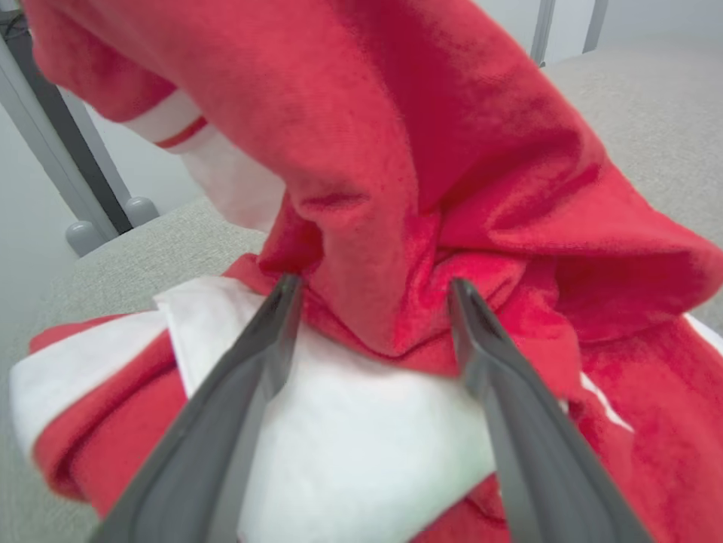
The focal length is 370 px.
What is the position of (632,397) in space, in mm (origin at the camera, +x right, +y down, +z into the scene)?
(97, 45, 125)

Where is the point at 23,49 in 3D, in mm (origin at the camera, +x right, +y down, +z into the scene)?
(-370, -243, 394)

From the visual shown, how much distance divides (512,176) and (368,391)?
0.241ft

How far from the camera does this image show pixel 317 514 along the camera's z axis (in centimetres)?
8.1

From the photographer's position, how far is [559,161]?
3.95 inches

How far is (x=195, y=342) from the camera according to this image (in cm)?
10.2

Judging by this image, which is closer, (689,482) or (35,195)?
(689,482)

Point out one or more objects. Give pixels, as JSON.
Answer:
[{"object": "soft red-and-white clothing", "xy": [425, 151]}]

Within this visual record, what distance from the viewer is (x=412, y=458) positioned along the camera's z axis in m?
0.092

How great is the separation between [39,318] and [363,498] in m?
0.262

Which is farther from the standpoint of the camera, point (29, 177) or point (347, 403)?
point (29, 177)

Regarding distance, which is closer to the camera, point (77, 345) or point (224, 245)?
point (77, 345)

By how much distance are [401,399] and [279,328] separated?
0.126ft

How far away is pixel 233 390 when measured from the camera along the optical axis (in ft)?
0.243

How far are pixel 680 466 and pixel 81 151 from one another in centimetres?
63.1

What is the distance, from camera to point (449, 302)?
0.104 m

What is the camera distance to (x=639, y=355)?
135 millimetres

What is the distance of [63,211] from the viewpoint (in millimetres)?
496
